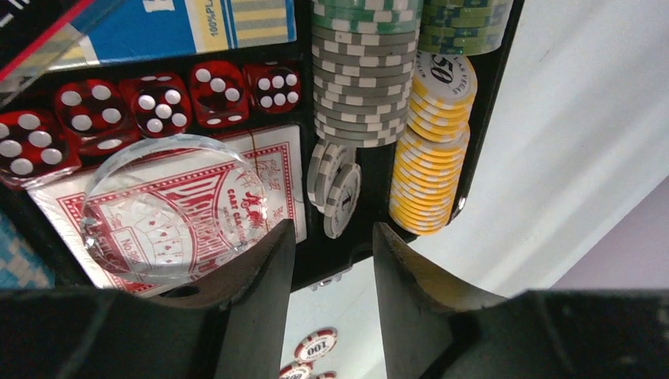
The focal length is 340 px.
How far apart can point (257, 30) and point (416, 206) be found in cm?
11.6

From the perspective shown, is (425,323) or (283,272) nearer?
(425,323)

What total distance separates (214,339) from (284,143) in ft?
0.29

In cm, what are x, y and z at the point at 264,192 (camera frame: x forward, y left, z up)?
(14.4, 3.1, -0.1)

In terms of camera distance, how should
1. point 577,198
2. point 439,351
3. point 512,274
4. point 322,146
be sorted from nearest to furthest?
point 439,351
point 322,146
point 577,198
point 512,274

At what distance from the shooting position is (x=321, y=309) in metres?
0.27

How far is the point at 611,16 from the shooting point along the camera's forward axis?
23.9cm

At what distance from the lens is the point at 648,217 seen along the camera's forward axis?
0.58 meters

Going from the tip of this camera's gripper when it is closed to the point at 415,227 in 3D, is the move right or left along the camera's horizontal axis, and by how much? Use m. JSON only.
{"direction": "right", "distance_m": 0.046}

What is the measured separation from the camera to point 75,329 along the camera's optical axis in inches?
1.31

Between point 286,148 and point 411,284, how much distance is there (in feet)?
0.26

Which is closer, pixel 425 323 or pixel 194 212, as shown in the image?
pixel 425 323

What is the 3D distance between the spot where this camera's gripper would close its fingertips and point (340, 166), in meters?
0.03

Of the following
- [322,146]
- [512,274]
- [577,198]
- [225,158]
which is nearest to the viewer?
[225,158]

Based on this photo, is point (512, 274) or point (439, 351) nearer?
point (439, 351)

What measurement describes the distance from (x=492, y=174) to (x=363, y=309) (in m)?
0.16

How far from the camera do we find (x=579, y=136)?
319 mm

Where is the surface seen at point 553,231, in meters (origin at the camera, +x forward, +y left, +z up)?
(0.429, -0.276, -0.053)

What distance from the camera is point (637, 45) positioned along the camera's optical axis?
277mm

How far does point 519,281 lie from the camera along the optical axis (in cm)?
47.2

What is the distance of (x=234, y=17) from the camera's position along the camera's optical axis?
0.10m

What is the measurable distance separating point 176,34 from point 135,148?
0.124 ft

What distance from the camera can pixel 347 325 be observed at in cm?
30.1

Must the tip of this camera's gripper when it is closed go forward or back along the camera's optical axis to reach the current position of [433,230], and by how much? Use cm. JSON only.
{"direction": "forward", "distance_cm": 4.2}

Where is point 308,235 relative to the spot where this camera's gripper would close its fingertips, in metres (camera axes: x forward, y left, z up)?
(0.026, 0.012, -0.006)

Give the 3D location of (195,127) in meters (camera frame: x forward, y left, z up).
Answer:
(0.119, 0.050, 0.022)
